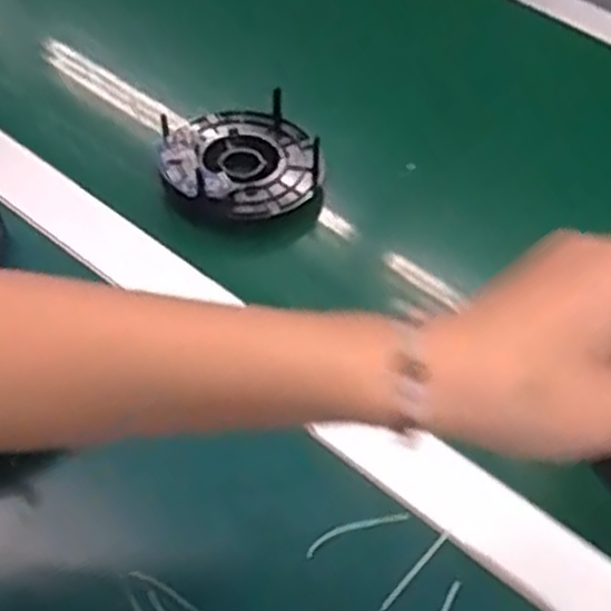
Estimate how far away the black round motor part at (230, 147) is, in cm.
54.1
